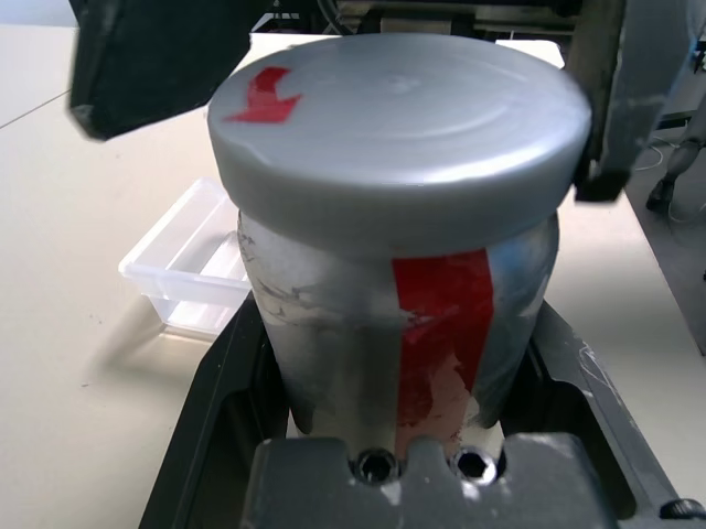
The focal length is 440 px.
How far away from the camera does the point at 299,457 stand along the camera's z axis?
0.061 m

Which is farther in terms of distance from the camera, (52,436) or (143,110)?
(52,436)

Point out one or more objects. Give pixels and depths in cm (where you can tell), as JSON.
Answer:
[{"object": "red-and-white label", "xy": [444, 320], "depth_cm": 6.4}, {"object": "clear shallow plastic box", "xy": [193, 265]}]

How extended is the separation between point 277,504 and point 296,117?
0.052 m

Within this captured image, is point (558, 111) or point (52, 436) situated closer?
point (558, 111)

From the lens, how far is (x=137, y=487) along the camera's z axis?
0.173 m

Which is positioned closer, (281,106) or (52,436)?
(281,106)

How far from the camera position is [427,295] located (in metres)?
0.062

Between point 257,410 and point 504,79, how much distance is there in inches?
2.86

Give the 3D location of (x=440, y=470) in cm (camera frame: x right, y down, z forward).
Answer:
(1.1, 2.8, 5.8)

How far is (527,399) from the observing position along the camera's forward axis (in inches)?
3.30

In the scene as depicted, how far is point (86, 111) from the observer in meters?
0.076

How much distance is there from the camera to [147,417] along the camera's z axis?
19.6 cm

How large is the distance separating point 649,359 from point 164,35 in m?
0.246

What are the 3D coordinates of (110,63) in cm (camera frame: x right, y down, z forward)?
(-4.4, -3.6, 7.6)

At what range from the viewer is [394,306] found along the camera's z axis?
0.203ft

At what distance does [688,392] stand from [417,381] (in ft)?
0.662

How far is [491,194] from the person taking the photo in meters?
0.052
